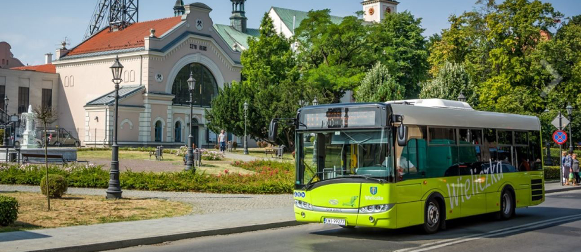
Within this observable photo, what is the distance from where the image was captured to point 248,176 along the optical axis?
2644 cm

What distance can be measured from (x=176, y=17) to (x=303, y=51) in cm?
1440

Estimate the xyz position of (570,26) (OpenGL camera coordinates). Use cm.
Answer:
(2666, 949, -6056)

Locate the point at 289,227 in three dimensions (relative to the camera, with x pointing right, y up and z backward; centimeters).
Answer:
(-3, -252, -1586)

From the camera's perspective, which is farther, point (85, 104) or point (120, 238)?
point (85, 104)

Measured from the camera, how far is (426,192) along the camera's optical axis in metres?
13.8

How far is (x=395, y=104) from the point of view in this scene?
1332cm

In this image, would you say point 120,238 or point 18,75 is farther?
point 18,75

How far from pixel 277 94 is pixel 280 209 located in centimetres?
3659

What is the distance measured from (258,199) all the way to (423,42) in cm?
5530

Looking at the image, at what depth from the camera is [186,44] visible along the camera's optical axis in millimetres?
64125

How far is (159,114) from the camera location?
6203 centimetres

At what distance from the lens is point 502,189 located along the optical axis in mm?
17094

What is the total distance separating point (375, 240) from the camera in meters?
13.3

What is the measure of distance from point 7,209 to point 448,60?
162 feet

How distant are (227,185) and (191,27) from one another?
43723mm

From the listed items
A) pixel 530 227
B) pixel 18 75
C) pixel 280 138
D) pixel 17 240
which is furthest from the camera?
pixel 18 75

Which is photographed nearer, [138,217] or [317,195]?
[317,195]

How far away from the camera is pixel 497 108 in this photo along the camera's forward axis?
5006cm

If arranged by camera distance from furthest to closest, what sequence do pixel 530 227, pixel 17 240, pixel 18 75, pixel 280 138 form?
pixel 18 75 → pixel 280 138 → pixel 530 227 → pixel 17 240

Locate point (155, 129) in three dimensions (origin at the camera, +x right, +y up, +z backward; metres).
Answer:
(-13.12, -0.32, -61.88)

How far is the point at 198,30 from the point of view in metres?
65.5

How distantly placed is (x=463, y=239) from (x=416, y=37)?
61.0m
